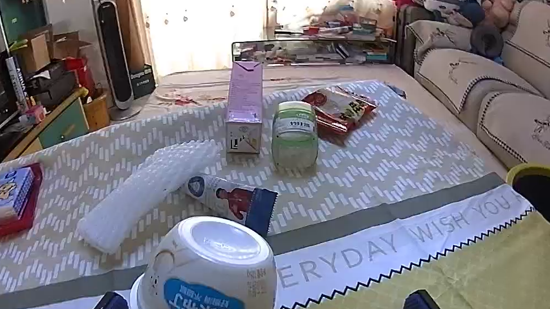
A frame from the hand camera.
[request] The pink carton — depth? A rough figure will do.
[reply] 35 centimeters
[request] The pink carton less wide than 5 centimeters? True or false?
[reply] True
